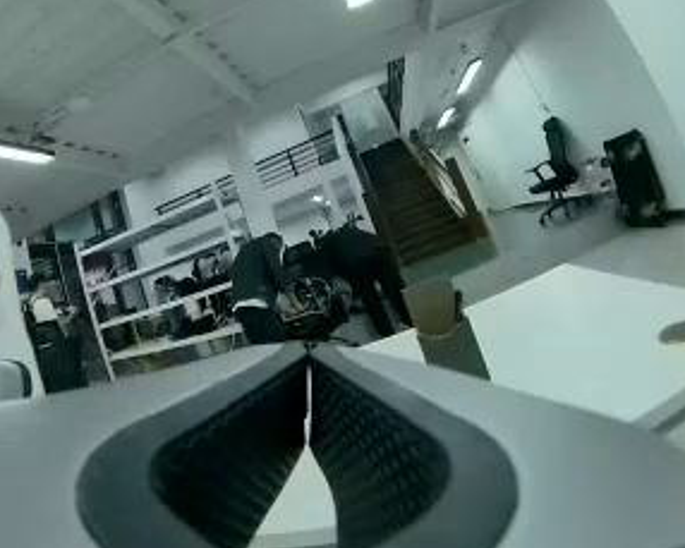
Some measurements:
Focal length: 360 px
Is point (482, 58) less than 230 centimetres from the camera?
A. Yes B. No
B
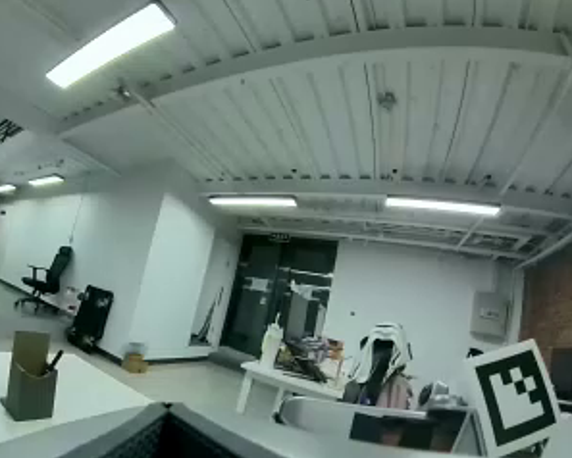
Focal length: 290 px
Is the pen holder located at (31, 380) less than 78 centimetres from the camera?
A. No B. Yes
B
